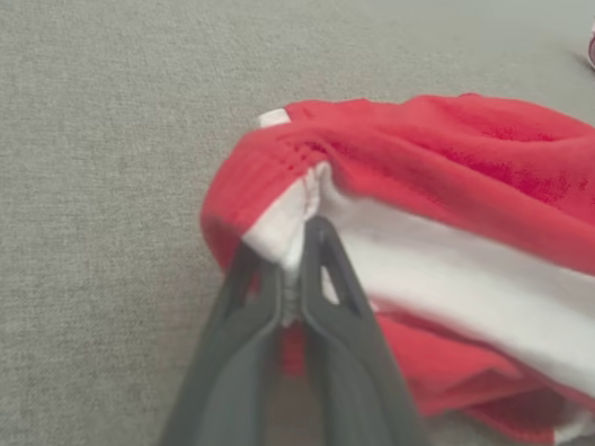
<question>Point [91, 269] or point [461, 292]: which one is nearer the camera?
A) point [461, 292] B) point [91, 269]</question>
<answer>A)</answer>
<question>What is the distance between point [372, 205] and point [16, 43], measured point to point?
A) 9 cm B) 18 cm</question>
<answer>B)</answer>
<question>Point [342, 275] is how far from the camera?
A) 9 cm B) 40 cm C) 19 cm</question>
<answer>A)</answer>
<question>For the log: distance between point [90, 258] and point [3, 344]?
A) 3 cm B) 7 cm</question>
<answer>A)</answer>
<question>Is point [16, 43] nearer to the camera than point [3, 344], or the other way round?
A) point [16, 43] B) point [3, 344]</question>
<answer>B)</answer>
